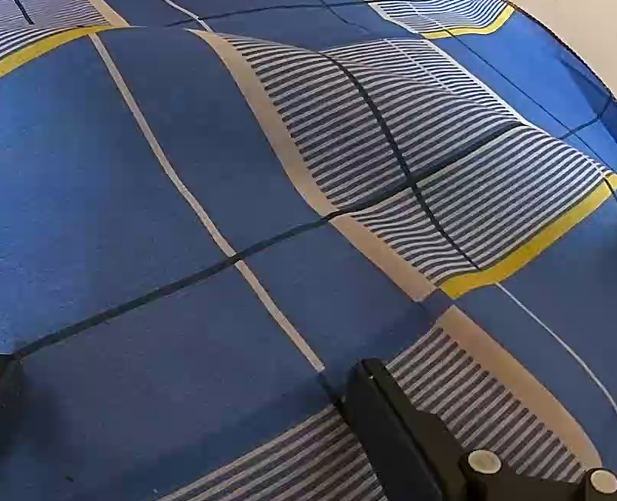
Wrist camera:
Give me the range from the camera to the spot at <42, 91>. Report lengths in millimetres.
144 millimetres
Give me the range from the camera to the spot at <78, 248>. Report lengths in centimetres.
12.8 centimetres
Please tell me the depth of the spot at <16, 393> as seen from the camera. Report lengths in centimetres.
9.1 centimetres
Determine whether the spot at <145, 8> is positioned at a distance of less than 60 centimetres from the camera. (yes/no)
Yes
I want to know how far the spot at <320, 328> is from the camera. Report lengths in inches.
5.3 inches
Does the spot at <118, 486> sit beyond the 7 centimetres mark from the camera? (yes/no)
Yes
